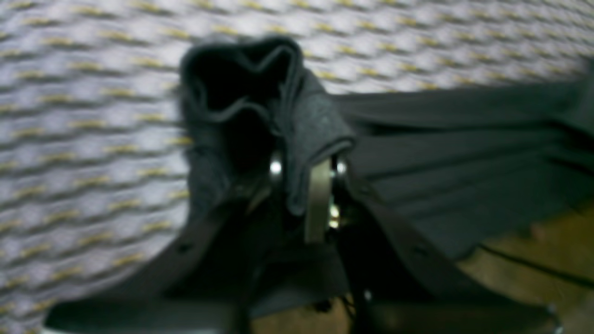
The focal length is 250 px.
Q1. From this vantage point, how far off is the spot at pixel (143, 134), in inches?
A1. about 7.2 in

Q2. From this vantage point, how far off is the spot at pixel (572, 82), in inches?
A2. about 10.3 in

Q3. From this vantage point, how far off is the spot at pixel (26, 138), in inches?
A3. about 6.7 in

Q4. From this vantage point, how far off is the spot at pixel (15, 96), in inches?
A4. about 6.6 in

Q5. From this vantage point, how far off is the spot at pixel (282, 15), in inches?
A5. about 7.9 in

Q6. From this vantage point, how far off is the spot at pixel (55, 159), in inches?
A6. about 6.9 in

